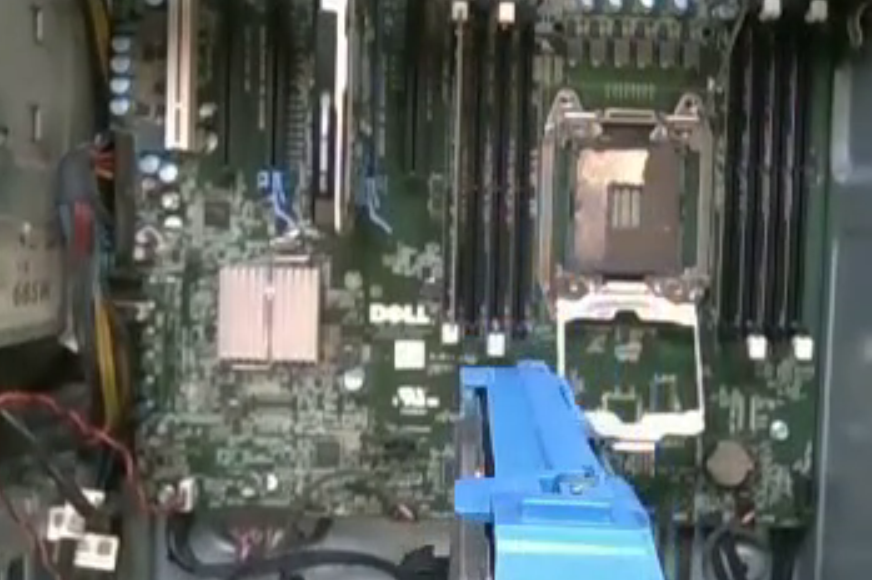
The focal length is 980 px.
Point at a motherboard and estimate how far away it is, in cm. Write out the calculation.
Location: (490, 116)
Opposite edges: (116, 188), (823, 188)
Size in the image = 823 - 116 = 707 px
Physical size ≈ 31.4 cm
Depth = focal length * physical size / size in the image = 980 * 31.4 / 707 = 43.5 cm
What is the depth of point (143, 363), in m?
0.438
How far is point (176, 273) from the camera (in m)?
0.437
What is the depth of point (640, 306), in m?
0.435
